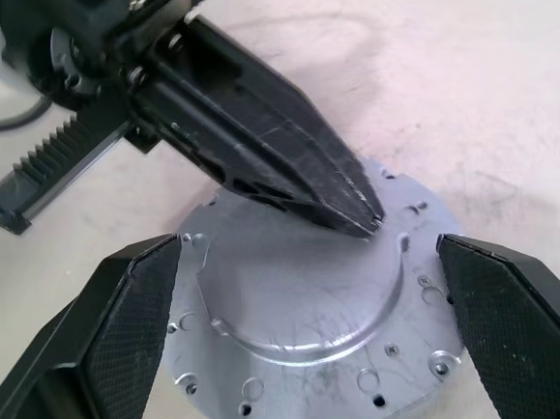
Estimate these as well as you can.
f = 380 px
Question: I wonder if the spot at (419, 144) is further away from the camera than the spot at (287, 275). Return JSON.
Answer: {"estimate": true}

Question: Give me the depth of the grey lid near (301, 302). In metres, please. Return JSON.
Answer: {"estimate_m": 0.098}

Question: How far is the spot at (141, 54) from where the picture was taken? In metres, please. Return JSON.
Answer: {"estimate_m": 0.093}

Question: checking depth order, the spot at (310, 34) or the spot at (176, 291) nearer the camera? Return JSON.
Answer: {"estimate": "spot at (176, 291)"}

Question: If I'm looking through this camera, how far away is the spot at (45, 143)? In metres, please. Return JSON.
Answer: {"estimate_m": 0.103}

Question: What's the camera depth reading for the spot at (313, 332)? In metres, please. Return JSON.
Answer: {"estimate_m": 0.092}

